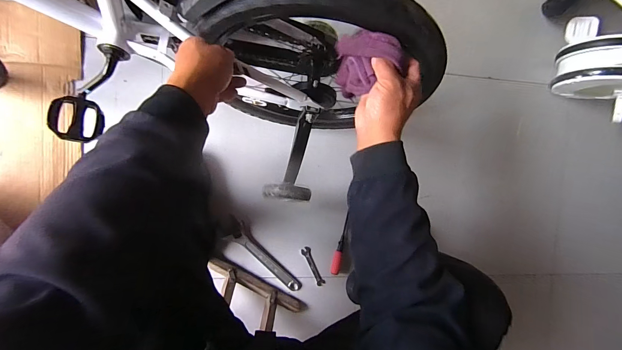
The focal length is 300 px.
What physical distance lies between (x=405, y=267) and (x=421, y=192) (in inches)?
26.19

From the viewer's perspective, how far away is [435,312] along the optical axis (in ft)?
1.107

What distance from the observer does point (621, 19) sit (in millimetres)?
770

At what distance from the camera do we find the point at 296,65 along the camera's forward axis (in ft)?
1.931

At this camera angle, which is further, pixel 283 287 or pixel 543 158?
pixel 543 158

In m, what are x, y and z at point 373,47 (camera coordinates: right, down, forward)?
(0.085, -0.172, 0.406)

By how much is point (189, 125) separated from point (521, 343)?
1.263 m

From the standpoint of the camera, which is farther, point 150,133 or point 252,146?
point 252,146

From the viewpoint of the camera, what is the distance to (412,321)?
33.7 cm

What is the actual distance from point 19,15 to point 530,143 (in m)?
1.396

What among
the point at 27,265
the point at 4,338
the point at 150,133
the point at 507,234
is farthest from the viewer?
the point at 507,234

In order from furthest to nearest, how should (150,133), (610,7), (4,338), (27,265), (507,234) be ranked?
(507,234) > (610,7) > (150,133) > (27,265) > (4,338)

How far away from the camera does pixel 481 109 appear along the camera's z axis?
90.1 centimetres

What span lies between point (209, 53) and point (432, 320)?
0.395 m

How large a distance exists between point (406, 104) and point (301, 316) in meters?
0.673

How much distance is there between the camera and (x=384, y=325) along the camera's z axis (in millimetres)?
346

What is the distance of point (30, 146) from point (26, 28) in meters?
0.274

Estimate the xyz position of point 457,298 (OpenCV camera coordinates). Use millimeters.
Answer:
(175, 147, 358)

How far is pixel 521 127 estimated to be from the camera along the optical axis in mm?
917

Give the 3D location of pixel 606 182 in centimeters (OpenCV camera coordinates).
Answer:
(122.5, 3.2, 124.8)

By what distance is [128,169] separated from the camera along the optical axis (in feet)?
0.852

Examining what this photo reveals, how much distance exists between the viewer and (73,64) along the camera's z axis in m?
0.732

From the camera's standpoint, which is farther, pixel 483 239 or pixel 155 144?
pixel 483 239
